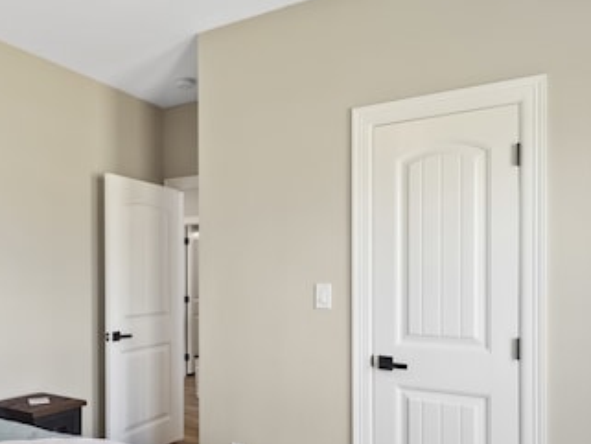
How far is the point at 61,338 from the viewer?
3.23m

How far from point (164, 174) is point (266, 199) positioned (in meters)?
1.76

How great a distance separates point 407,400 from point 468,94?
1355mm

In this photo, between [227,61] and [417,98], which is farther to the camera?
[227,61]

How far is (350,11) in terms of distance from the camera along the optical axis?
2697mm

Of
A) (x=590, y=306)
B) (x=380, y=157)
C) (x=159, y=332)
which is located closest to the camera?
(x=590, y=306)

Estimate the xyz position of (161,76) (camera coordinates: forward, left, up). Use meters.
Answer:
(3.63, 0.93, 0.98)

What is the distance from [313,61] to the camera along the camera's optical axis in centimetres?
276

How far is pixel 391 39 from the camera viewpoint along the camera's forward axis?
8.52 feet

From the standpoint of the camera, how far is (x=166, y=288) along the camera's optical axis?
3.96 m

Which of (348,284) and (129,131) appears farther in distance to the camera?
(129,131)

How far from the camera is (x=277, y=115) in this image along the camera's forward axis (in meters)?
2.83

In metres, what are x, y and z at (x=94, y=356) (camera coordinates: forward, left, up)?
(3.46, 1.40, -0.93)

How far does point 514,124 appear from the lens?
2.29m

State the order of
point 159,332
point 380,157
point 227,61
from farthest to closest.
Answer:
point 159,332 > point 227,61 > point 380,157

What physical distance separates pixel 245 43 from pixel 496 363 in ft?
6.66

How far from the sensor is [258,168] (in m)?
2.85

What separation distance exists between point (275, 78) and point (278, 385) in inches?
63.2

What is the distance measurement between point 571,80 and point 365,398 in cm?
157

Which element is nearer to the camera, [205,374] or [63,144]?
[205,374]

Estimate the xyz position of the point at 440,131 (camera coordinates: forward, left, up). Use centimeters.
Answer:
(242, -62, 38)

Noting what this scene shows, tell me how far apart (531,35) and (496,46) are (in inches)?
5.1

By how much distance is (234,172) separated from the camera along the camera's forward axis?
2.91 m
